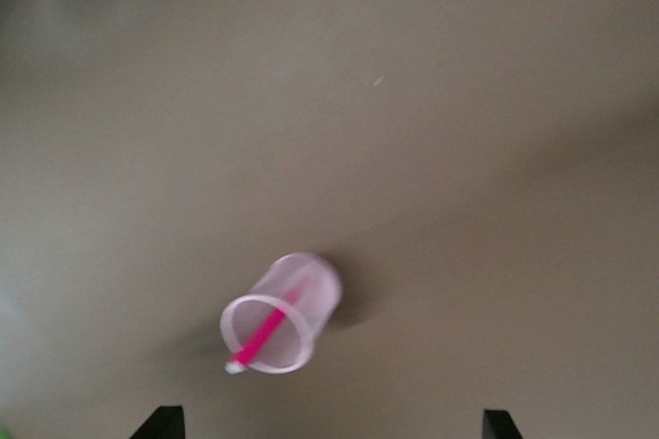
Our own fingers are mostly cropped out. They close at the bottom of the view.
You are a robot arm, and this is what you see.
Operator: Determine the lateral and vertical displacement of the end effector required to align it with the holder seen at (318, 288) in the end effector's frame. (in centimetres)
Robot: 4 cm to the left, then 3 cm down
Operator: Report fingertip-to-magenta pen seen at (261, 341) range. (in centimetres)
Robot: 35 cm
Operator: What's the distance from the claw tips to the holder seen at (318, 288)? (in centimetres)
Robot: 34 cm
